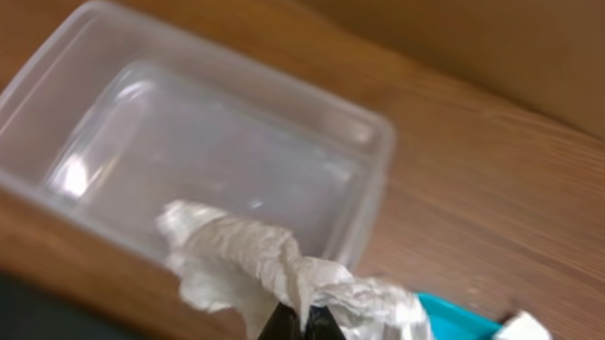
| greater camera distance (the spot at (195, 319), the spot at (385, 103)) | the spot at (385, 103) |
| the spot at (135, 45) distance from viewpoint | 0.43m |
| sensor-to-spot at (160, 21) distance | 0.51m |
